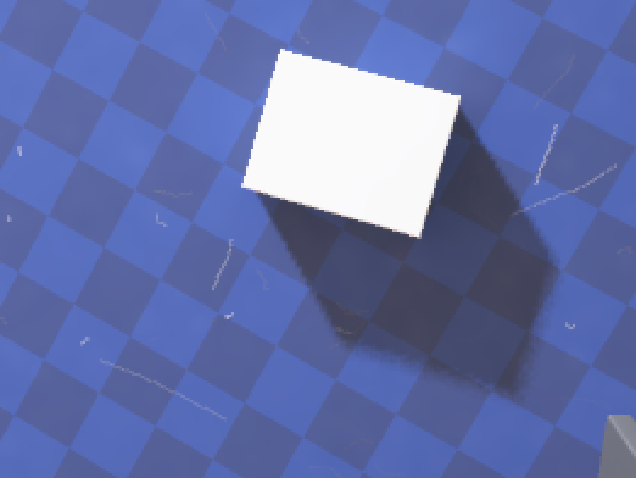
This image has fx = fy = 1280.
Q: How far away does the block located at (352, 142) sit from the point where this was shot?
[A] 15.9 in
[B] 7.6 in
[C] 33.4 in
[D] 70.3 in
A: [A]
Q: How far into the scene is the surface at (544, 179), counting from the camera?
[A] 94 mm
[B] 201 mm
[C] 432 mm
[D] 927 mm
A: [C]
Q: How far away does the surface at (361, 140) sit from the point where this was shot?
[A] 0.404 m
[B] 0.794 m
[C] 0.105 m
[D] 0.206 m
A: [A]
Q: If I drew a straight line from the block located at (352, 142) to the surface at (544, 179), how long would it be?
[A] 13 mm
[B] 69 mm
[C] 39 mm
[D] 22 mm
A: [B]
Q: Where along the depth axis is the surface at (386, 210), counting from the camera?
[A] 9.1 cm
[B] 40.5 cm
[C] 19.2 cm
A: [B]
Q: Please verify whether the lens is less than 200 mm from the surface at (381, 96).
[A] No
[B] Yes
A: [A]
